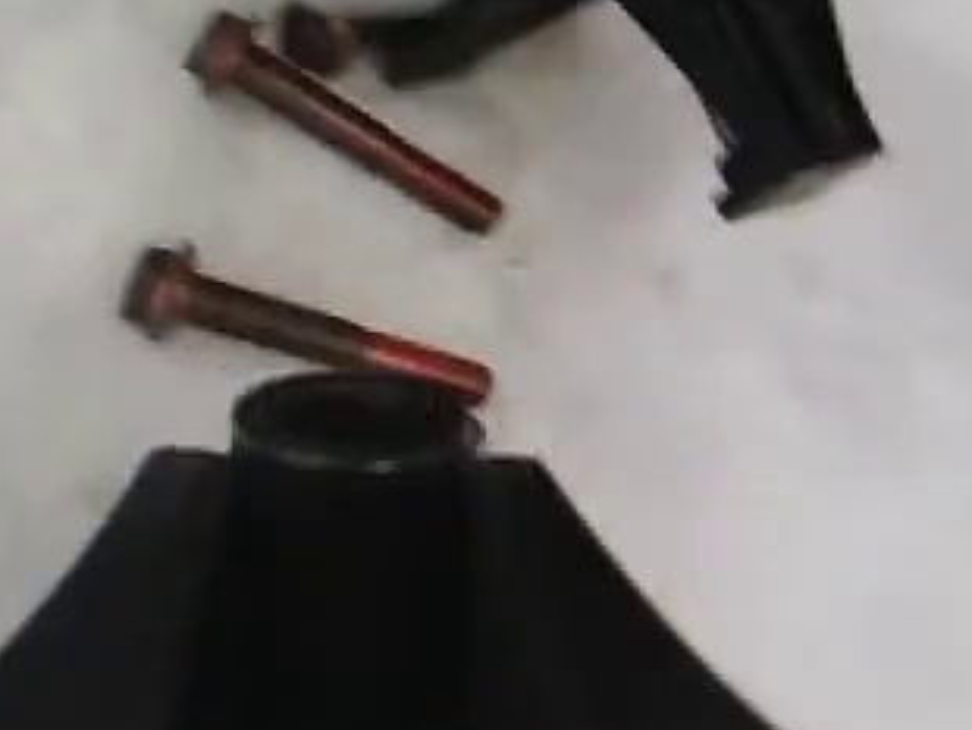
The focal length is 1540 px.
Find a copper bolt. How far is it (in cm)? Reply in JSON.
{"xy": [224, 61], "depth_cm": 31.7}
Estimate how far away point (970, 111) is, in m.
0.371
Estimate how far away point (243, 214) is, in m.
0.313
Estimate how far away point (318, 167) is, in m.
0.322
